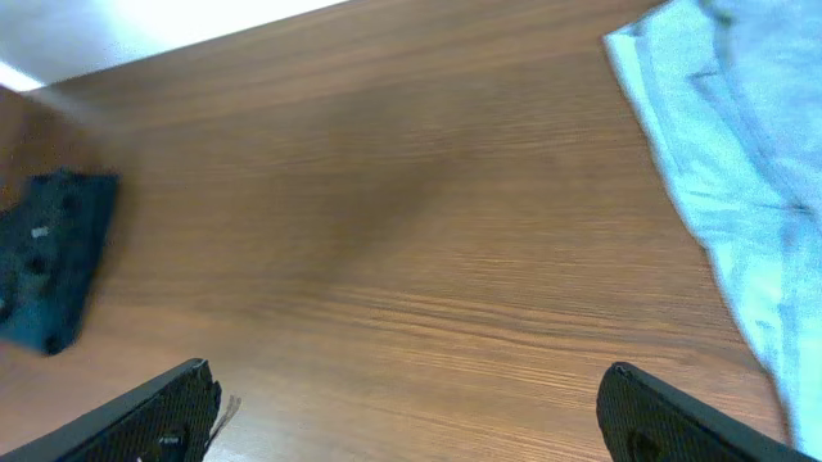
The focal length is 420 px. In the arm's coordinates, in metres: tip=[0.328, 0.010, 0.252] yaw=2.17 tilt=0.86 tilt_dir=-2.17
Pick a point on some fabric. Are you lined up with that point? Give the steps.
Fabric: at (717, 59)
Where the gripper would land if lowered straight down: (541, 384)
Error right in the picture ≈ 0.161 m
Error up in the picture ≈ 0.240 m
Picture right, in the arm's axes = (cos(yaw), sin(yaw)) = (cos(2.17), sin(2.17)) = (-0.564, 0.826)
Picture up, in the arm's axes = (-sin(yaw), cos(yaw)) = (-0.826, -0.564)
Move = error right · picture right + error up · picture up = 0.161 · (-0.564, 0.826) + 0.240 · (-0.826, -0.564) = (-0.289, -0.002) m
New position = tip + move = (0.328, 0.010) + (-0.289, -0.002) = (0.039, 0.008) m
Length of the move = √((-0.289)² + (-0.002)²) = 0.289 m
Lined up (within 0.02 m)? 0.289 ≥ 0.02, so no
